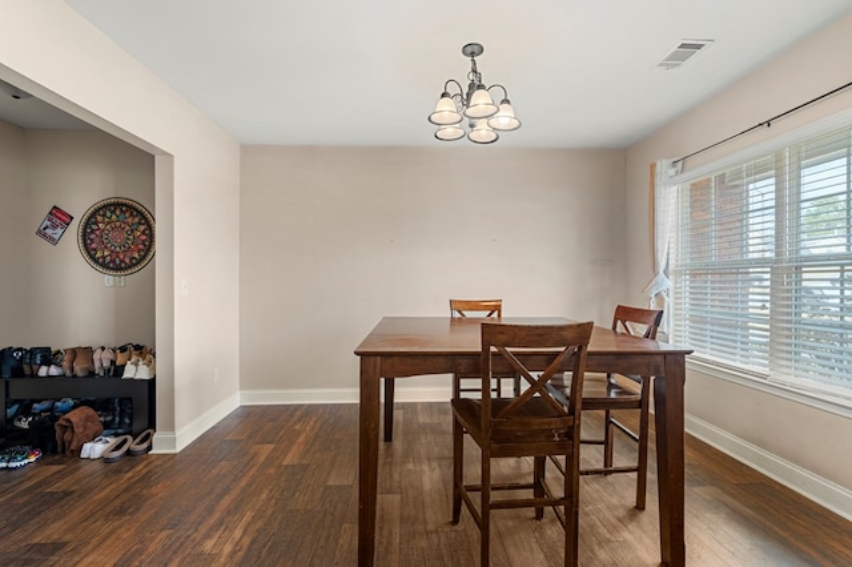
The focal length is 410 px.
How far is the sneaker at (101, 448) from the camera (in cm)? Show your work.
Edge pixels: (111, 436), (91, 459)
Actual size across the line of sight ≈ 20.6 cm
Size in pixels = √((111 − 91)² + (459 − 436)²) = 30 px
Distance = focal length × actual size ÷ size in pixels = 410 × 20.6 ÷ 30 = 281.5 cm
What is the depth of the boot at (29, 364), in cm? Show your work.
Edge pixels: (26, 348), (29, 377)
Actual size across the line of sight ≈ 21.2 cm
Size in pixels = √((29 − 26)² + (377 − 348)²) = 29 px
Distance = focal length × actual size ÷ size in pixels = 410 × 21.2 ÷ 29 = 299.7 cm
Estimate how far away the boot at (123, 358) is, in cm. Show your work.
Edge pixels: (123, 344), (121, 377)
Actual size across the line of sight ≈ 23.7 cm
Size in pixels = √((123 − 121)² + (377 − 344)²) = 33 px
Distance = focal length × actual size ÷ size in pixels = 410 × 23.7 ÷ 33 = 294.5 cm
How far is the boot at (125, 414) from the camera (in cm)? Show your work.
Edge pixels: (124, 397), (126, 430)
Actual size across the line of sight ≈ 23.9 cm
Size in pixels = √((126 − 124)² + (430 − 397)²) = 33 px
Distance = focal length × actual size ÷ size in pixels = 410 × 23.9 ÷ 33 = 296.9 cm
